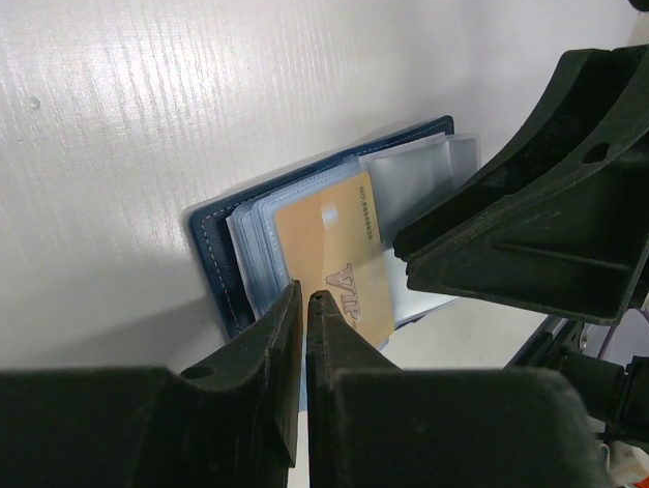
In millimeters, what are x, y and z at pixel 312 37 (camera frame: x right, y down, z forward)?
(-5, -83, 164)

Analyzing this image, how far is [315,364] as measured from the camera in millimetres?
78

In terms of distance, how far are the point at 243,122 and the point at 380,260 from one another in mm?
88

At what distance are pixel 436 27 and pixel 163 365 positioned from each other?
0.215 metres

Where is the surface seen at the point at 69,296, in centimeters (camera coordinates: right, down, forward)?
(-7.4, 1.5, 11.6)

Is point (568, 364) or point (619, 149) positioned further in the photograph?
point (568, 364)

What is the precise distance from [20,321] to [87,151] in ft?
0.165

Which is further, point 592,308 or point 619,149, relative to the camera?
point 592,308

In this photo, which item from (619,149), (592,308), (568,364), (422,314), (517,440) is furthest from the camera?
(568,364)

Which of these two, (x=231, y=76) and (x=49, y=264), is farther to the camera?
(x=231, y=76)

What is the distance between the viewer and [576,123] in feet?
0.571

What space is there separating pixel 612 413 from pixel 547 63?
33.7 cm

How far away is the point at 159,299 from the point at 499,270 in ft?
0.418

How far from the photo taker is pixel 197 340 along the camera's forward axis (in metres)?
0.146

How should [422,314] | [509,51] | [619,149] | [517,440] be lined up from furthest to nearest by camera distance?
[509,51] → [422,314] → [619,149] → [517,440]

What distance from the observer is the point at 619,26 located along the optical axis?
1.516ft

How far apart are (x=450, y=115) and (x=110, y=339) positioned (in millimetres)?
213

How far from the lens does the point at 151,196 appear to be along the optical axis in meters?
0.129

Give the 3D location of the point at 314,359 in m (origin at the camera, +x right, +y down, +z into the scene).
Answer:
(-0.002, 0.023, 0.081)

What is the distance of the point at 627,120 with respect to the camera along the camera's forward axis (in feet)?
0.443

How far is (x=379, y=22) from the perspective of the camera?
0.190m

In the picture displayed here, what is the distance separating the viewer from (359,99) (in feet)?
0.616

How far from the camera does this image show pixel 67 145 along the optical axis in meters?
0.111
